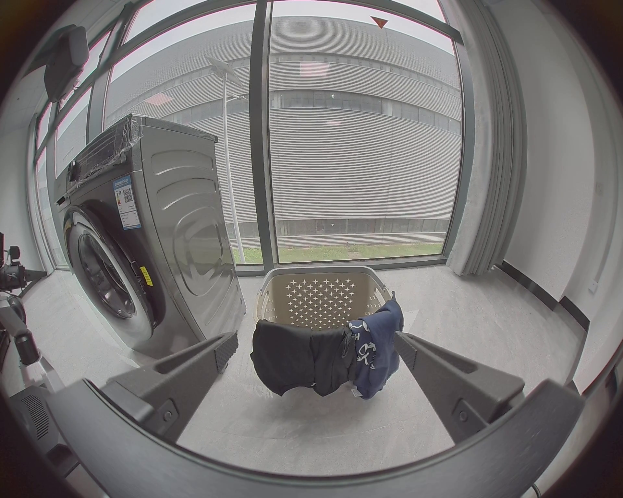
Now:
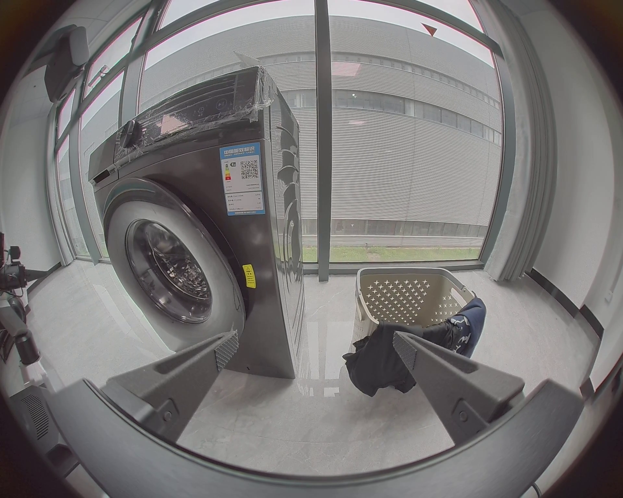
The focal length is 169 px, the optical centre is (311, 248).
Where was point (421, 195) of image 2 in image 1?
[368, 192]
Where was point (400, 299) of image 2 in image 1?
[325, 299]
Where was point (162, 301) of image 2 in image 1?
[106, 296]
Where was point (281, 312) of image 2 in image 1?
[177, 307]
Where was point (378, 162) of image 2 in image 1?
[319, 161]
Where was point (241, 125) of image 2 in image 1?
[120, 164]
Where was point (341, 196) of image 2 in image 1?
[284, 198]
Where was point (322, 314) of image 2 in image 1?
hidden
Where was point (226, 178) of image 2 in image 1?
[118, 203]
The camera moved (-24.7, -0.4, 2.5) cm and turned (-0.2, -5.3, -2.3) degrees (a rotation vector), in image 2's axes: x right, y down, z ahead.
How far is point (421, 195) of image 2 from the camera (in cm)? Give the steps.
Match in image 1: (368, 192)
Lens distortion: too large to triangulate
Depth ≈ 97.1 cm
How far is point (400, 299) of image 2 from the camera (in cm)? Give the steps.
Match in image 1: (325, 299)
Lens distortion: too large to triangulate
Depth ≈ 60.9 cm
